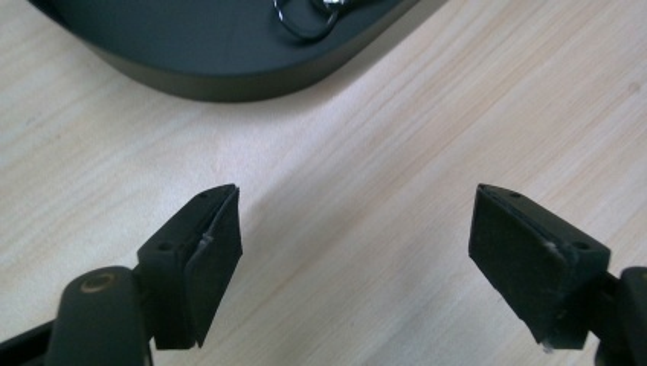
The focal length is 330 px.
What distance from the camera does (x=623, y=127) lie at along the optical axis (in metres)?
0.158

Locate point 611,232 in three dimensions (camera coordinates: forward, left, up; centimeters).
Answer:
(15.4, -13.5, -2.3)

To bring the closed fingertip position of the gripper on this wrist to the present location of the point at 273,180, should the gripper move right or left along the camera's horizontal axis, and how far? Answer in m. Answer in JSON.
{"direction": "left", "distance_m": 0.030}

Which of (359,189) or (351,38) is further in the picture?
(359,189)

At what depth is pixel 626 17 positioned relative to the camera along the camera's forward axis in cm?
16.1

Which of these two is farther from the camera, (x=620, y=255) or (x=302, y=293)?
(x=620, y=255)

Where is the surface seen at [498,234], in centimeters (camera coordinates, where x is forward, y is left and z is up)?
(8.5, -4.5, -1.3)

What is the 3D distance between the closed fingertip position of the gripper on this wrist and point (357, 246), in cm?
3.1

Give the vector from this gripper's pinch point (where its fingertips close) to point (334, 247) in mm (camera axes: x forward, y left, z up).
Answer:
(22, 5, -19)

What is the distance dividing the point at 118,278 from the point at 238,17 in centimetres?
11.4

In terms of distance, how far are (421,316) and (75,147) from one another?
0.153 m

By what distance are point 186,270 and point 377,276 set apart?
90 millimetres

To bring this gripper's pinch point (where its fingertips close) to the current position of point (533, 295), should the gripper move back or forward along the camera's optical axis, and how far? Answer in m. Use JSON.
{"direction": "back", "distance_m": 0.039}

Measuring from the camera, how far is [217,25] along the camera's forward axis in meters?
0.136

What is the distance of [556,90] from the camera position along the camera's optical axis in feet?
0.505

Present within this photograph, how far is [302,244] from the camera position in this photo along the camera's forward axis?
0.441 ft

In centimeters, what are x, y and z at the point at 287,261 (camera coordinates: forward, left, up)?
(13.3, 1.4, -3.1)

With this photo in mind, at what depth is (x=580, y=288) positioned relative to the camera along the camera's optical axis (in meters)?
0.066

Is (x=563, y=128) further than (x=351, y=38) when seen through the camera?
Yes

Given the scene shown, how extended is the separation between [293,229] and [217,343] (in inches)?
2.08

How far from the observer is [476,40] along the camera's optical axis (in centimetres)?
15.0

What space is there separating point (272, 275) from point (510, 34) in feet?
0.498

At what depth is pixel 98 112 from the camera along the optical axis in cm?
12.7

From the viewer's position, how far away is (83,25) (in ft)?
0.423

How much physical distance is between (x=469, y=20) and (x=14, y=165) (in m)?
0.195
